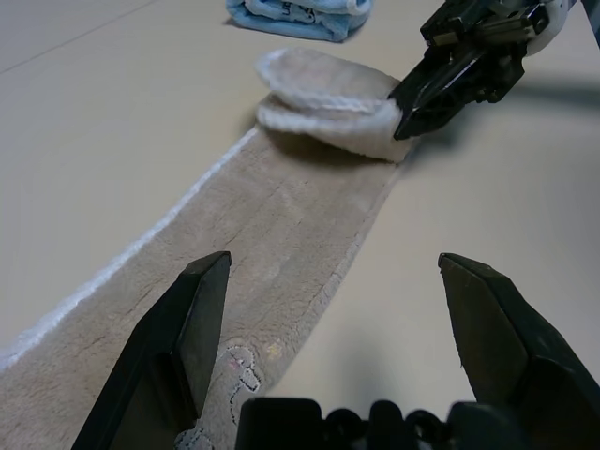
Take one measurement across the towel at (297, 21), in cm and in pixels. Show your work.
Actual size ≈ 16.5 cm
Endpoints: (234, 21), (365, 21)
Size in pixels = 365 - 234 = 131 px
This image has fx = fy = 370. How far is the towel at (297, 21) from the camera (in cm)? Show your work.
Depth = focal length · actual size / size in pixels = 370 · 16.5 / 131 = 46.6 cm
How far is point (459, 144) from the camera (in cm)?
30.8
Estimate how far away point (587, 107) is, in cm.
35.3
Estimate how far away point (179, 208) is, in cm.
24.6
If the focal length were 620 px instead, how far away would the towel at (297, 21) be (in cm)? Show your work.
Depth = focal length · actual size / size in pixels = 620 · 16.5 / 131 = 78.1 cm
